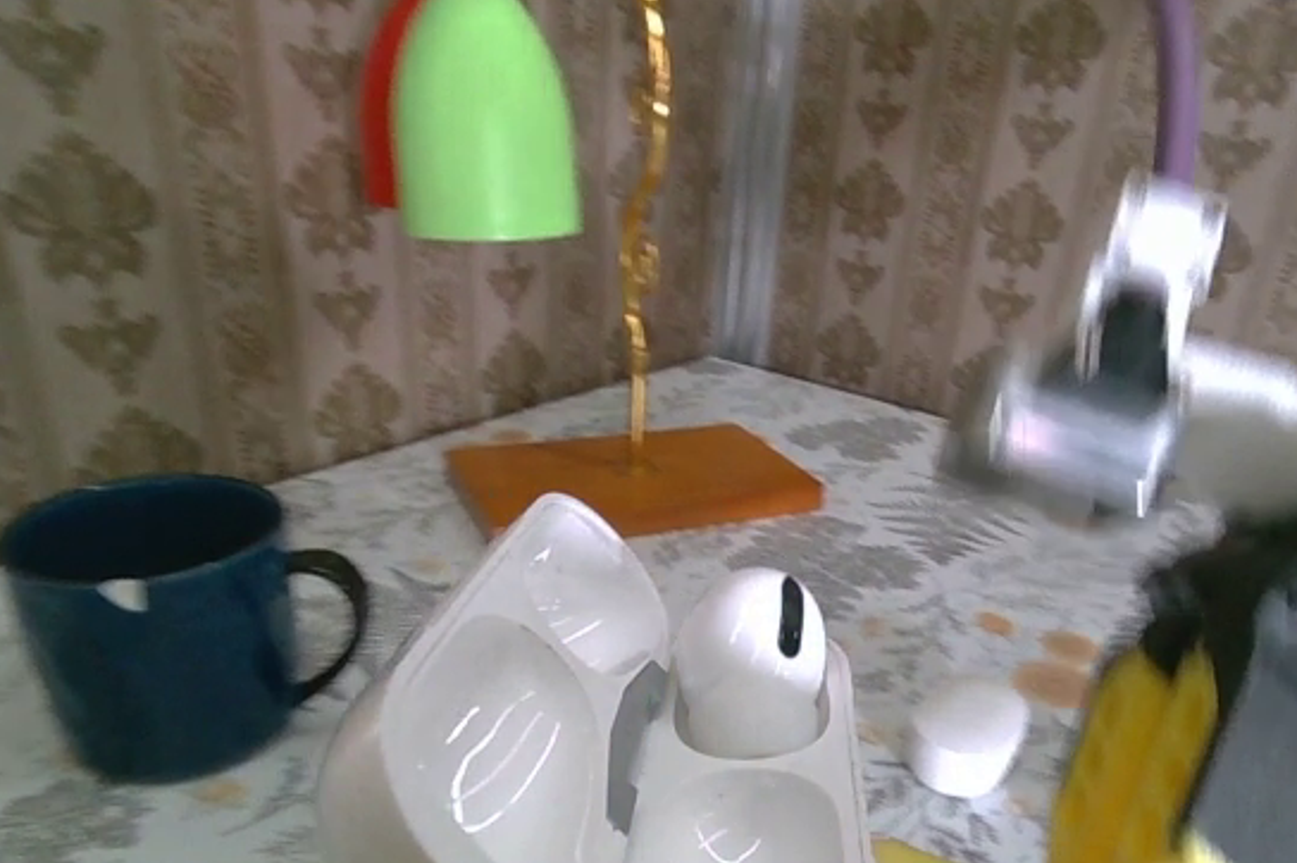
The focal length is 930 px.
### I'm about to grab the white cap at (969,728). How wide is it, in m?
0.040 m.

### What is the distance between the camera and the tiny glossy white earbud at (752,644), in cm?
8.8 cm.

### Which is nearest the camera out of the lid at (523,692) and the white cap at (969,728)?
The lid.

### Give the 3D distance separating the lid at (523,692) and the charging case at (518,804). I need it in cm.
1.1 cm.

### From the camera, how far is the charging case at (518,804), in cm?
6.2 cm.

